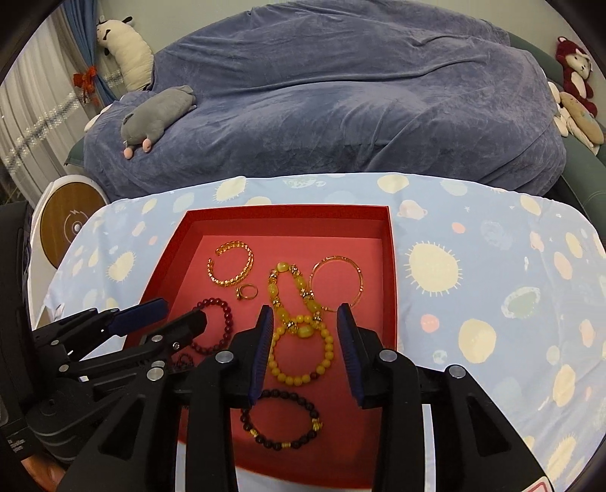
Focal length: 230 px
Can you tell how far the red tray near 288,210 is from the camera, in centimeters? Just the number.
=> 24.6
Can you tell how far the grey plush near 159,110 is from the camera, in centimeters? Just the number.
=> 74.0
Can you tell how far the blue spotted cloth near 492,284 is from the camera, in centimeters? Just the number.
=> 19.6
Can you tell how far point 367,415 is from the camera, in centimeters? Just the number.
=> 15.4
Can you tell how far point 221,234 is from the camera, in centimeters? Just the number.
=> 29.7
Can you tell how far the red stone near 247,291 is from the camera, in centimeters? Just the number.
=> 24.3
